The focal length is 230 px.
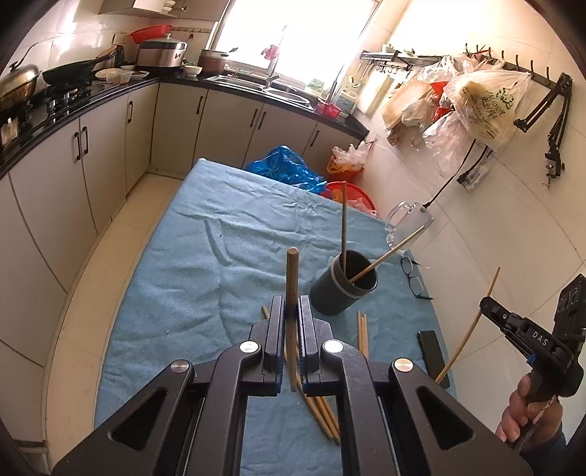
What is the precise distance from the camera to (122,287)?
878 mm

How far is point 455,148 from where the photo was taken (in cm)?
61.0

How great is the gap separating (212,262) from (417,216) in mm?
542

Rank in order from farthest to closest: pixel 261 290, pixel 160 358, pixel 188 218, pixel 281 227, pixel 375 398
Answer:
pixel 281 227
pixel 188 218
pixel 261 290
pixel 160 358
pixel 375 398

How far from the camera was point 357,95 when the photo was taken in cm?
147.3

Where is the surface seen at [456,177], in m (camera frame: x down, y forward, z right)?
(-0.248, 0.641, 0.612)

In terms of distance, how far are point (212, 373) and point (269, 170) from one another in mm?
914

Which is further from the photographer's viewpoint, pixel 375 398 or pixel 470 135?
pixel 470 135

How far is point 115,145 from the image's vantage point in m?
0.82

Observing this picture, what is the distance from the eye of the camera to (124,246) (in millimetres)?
1019

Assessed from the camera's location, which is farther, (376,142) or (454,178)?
(376,142)

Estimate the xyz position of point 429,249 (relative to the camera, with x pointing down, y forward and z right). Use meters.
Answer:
(0.020, 0.737, 0.521)

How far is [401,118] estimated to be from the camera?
2.893 feet

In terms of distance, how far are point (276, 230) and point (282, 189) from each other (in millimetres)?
171

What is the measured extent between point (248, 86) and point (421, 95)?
1.11m

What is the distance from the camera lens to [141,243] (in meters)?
1.08

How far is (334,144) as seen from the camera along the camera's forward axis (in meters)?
1.41

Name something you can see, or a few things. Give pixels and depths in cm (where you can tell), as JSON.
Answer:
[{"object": "blue cloth", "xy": [205, 264], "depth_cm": 35.7}, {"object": "thin chopstick", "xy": [467, 335]}, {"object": "thick wooden chopstick", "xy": [292, 271], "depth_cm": 11.3}, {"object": "dark cup", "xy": [335, 297], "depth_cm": 35.1}]
